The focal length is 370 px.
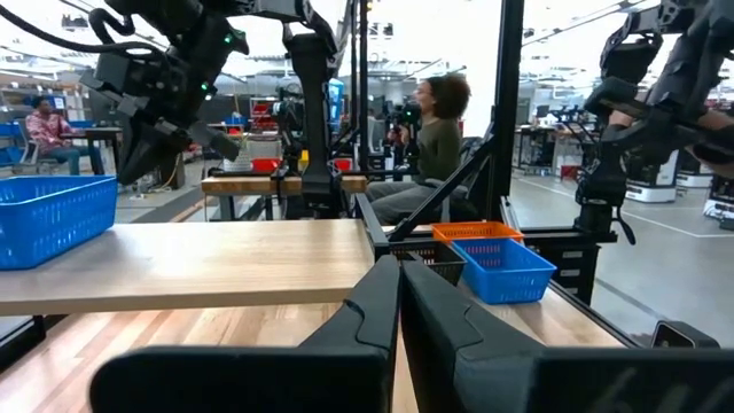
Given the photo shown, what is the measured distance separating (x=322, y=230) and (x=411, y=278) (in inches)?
12.80

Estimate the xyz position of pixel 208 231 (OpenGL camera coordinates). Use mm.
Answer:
(-172, -23, -394)

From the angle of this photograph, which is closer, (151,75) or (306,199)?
(151,75)

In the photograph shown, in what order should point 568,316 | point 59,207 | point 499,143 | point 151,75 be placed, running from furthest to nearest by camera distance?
point 499,143 > point 568,316 > point 151,75 > point 59,207

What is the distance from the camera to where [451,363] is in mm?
61

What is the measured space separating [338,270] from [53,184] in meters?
0.33

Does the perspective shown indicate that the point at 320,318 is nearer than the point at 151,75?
No

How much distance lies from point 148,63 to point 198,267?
0.711 feet

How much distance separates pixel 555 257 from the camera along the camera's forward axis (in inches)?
31.75

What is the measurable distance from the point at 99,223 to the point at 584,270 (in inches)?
34.53

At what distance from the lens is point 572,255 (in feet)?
2.65

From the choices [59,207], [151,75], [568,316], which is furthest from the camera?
[568,316]

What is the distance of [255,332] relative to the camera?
0.48 meters

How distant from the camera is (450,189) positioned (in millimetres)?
767

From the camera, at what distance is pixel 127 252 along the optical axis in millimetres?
331

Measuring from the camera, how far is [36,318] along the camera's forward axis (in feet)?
1.60

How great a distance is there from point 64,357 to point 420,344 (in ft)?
1.77

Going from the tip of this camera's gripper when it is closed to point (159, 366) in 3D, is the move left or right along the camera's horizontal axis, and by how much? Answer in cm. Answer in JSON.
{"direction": "left", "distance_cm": 2.9}

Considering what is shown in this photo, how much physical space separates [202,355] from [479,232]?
764 mm

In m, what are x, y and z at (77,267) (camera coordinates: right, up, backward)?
(-0.237, -0.047, -0.298)

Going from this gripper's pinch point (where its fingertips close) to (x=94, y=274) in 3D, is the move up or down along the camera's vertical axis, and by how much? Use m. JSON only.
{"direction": "down", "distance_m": 0.032}

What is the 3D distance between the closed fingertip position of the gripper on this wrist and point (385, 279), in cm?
2.5

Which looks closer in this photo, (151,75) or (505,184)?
(151,75)

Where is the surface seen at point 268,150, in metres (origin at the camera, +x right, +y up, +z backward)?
(-0.523, 0.307, -1.934)

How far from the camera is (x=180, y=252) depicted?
0.33 metres

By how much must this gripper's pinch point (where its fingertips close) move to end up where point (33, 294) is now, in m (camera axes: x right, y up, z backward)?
(-0.246, -0.040, -0.148)

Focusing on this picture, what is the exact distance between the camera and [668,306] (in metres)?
2.25
